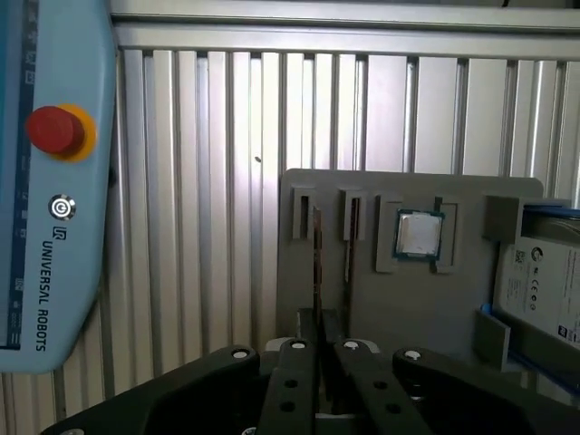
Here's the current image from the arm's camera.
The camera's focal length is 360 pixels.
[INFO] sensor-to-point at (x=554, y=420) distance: 77 mm
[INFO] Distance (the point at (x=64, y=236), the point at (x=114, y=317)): 80 mm
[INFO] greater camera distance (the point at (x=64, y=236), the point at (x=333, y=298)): the point at (x=333, y=298)
